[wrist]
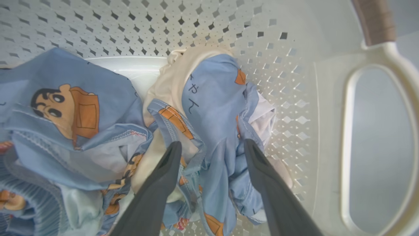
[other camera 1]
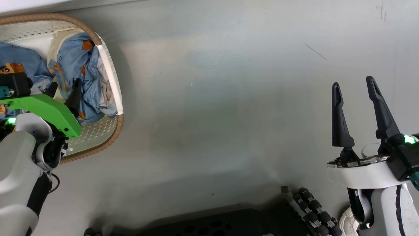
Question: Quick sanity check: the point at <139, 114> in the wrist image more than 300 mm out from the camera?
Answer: no

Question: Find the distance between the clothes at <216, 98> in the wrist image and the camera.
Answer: 121 mm

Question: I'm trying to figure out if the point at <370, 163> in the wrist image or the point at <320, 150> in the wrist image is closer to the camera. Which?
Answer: the point at <370, 163> in the wrist image

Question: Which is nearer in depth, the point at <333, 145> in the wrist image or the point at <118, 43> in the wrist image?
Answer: the point at <333, 145> in the wrist image

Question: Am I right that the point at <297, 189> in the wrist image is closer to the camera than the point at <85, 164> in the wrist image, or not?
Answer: no

